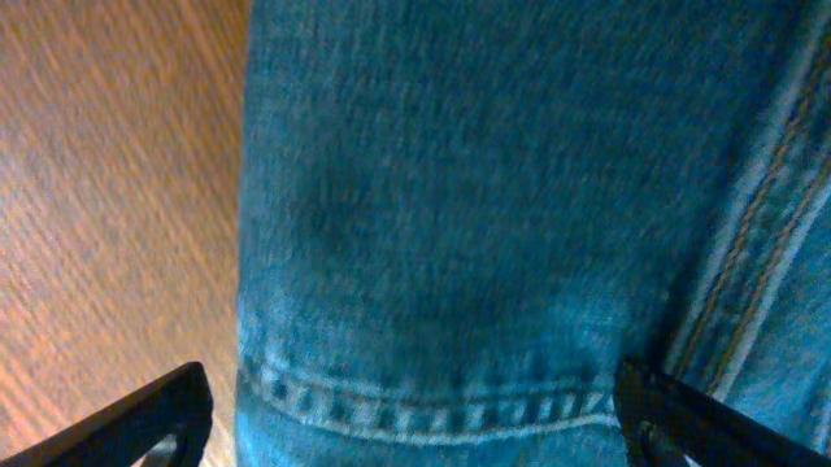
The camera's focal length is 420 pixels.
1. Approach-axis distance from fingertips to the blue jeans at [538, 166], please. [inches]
0.3 in.
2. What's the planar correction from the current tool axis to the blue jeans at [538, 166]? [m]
Right 0.024 m; up 0.048 m.
